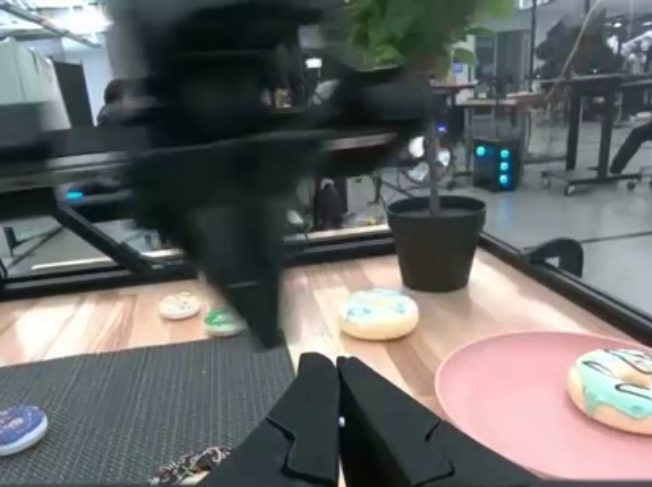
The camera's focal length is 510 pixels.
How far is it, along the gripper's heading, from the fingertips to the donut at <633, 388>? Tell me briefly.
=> Estimated 203 mm.
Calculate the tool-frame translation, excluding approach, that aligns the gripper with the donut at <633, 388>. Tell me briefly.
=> It's 224 mm to the right and 129 mm down.
